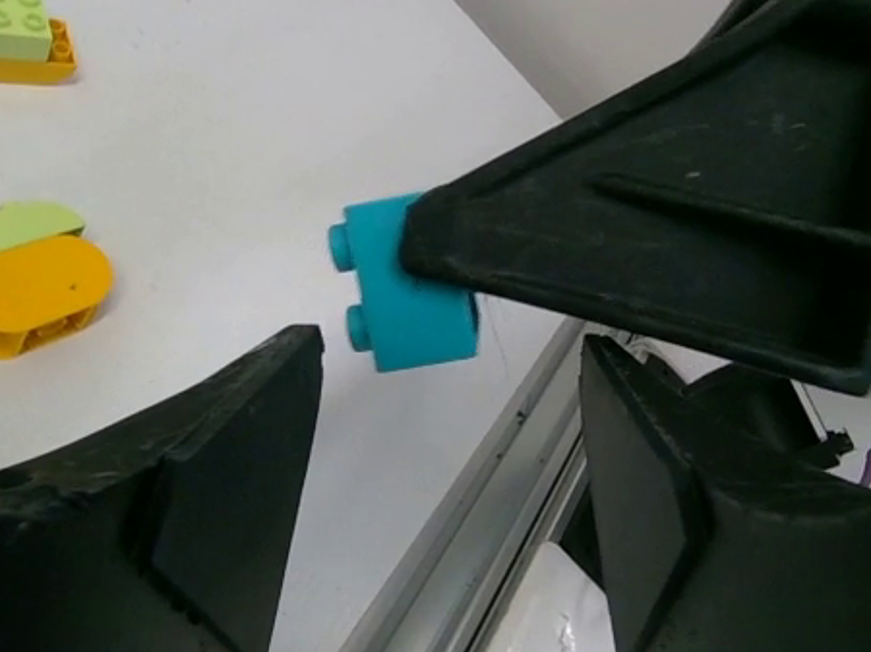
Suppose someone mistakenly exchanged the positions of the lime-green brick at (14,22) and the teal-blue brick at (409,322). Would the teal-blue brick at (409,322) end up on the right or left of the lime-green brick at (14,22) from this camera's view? Left
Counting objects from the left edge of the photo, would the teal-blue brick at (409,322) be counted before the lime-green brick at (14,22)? No
